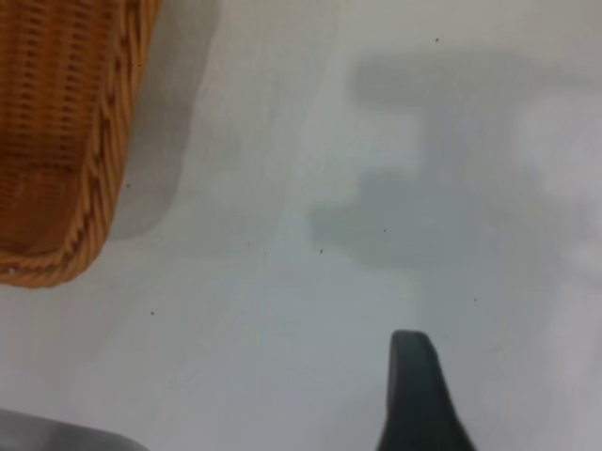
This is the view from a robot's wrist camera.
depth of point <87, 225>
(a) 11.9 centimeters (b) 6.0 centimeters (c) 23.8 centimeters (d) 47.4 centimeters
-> (c)
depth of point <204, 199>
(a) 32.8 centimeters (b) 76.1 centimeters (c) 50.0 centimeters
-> (a)
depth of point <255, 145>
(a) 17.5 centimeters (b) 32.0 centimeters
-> (b)
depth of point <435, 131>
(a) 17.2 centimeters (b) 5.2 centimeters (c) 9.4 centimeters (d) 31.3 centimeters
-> (d)
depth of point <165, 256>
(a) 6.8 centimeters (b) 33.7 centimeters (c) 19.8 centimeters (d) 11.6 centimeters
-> (b)
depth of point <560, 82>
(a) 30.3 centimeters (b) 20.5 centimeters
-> (a)
